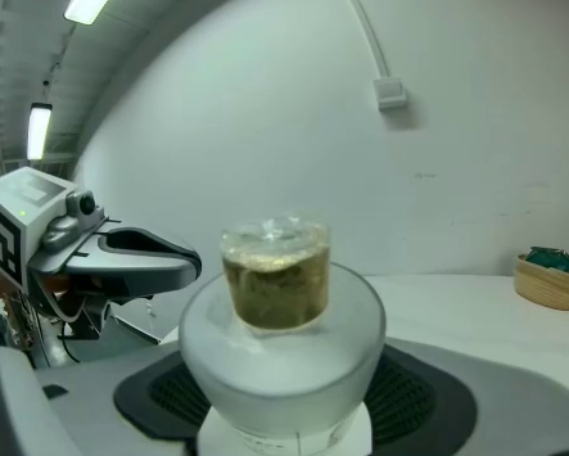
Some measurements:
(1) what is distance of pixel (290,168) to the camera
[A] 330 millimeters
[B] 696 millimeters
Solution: B
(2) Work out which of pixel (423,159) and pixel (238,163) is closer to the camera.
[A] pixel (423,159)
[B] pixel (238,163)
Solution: A
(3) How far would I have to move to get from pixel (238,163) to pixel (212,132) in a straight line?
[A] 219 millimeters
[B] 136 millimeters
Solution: A
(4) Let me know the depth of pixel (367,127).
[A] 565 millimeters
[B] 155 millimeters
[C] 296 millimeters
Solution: A
